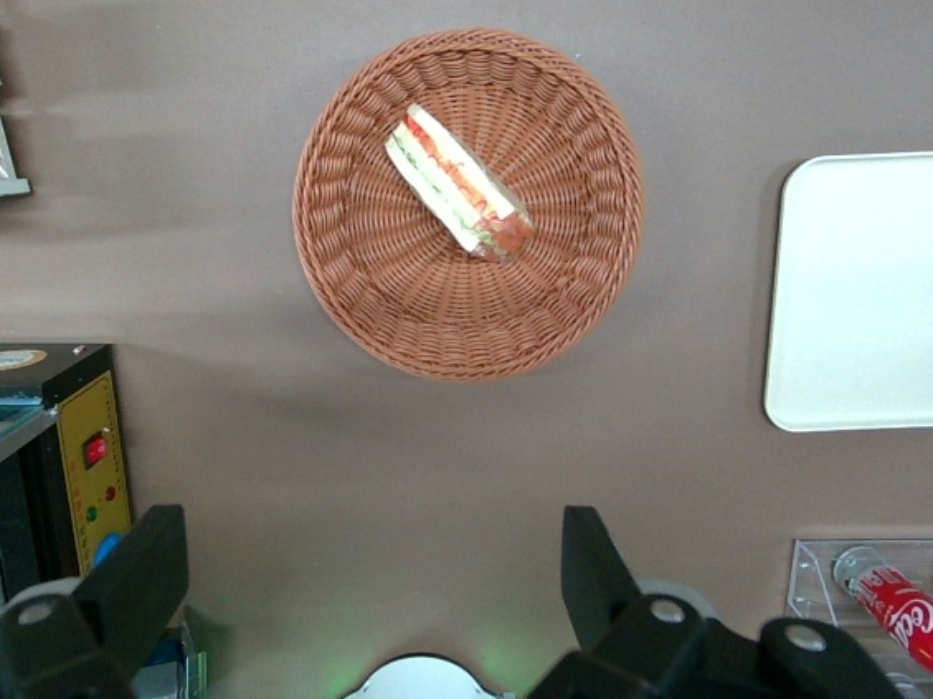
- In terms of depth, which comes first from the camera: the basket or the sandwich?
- The sandwich
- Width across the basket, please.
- 291 mm
